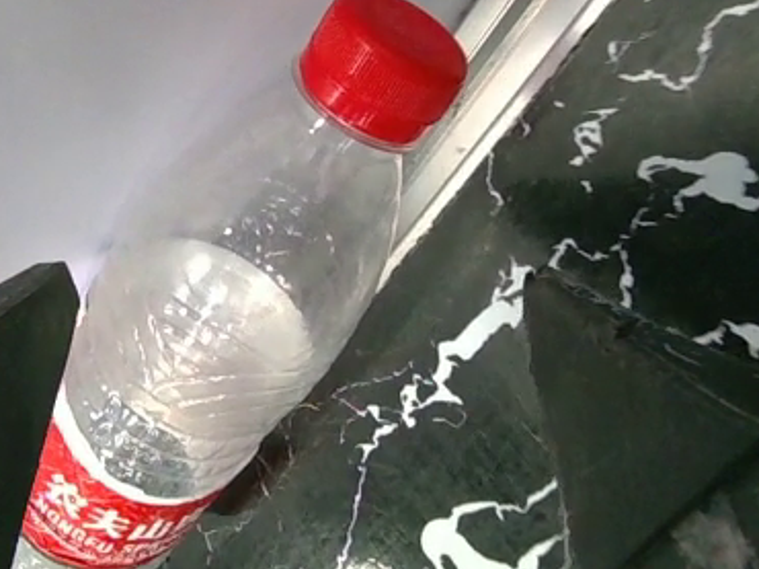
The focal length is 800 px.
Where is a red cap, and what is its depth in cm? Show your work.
Pixel: (380, 66)
Opposite edges: (318, 29), (449, 107)
Size in pixels = sqrt((449 - 318)**2 + (107 - 29)**2) = 152 px
Real size ~ 3.0 cm
Distance from the camera = focal length * real size / size in pixels = 800 * 3.0 / 152 = 15.8 cm
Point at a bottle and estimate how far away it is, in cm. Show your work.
Pixel: (230, 292)
Opposite edges: (117, 241), (329, 365)
Size in pixels = sqrt((329 - 117)**2 + (365 - 241)**2) = 246 px
Real size ~ 6.2 cm
Distance from the camera = focal length * real size / size in pixels = 800 * 6.2 / 246 = 20.2 cm
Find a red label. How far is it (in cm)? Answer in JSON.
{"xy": [93, 528], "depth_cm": 22.4}
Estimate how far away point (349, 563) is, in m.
0.221
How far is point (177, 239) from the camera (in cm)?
19.2
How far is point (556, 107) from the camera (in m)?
0.169
